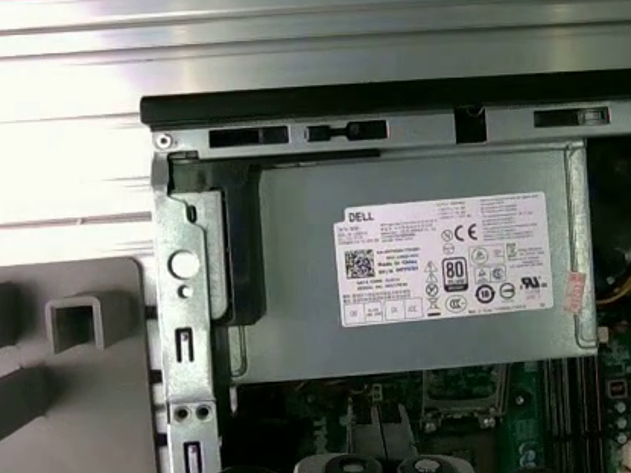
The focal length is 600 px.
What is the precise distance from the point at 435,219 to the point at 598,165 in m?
0.200

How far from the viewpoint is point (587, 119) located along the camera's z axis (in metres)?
0.205

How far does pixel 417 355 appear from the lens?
21.7 centimetres

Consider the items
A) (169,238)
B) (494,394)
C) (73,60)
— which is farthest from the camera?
(73,60)

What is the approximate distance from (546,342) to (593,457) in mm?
184

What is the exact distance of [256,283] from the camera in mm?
211

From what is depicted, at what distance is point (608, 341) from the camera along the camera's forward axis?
35.4 centimetres

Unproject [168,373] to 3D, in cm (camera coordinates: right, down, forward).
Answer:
(-4.9, 4.5, 20.3)

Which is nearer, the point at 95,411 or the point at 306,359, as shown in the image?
the point at 306,359

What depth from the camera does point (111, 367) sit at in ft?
1.223

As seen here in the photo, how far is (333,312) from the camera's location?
217 millimetres

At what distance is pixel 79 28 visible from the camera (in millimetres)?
375

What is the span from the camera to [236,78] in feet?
1.221

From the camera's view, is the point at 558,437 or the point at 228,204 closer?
the point at 228,204

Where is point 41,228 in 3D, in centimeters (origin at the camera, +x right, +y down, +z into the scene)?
(-16.7, -0.5, 37.9)

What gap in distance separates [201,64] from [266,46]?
1.64 inches

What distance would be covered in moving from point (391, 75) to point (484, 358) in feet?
0.687

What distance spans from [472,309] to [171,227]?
109 mm

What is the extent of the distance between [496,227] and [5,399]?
0.276 meters

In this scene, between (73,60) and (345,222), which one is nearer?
(345,222)

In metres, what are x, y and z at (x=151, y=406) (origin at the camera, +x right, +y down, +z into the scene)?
(-0.100, 0.104, 0.374)

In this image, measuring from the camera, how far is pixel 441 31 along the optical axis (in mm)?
366

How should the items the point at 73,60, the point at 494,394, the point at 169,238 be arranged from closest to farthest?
the point at 169,238, the point at 494,394, the point at 73,60
